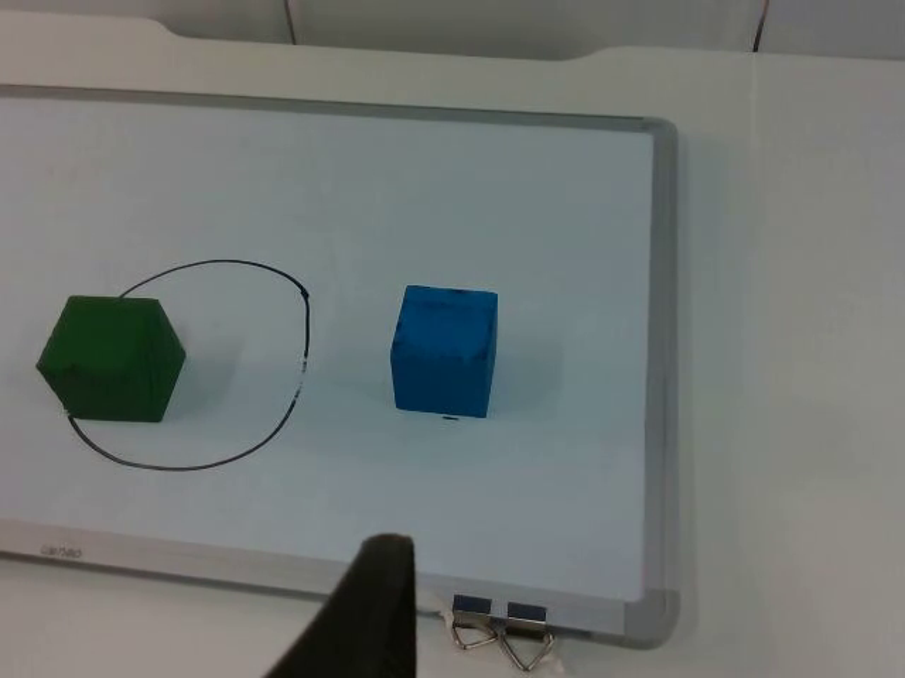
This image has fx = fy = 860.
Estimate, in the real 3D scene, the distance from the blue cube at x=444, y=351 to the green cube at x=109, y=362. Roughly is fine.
17 cm
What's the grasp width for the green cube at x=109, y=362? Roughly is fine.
7 cm
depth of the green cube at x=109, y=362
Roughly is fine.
44 cm
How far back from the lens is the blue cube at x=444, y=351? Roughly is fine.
43 cm
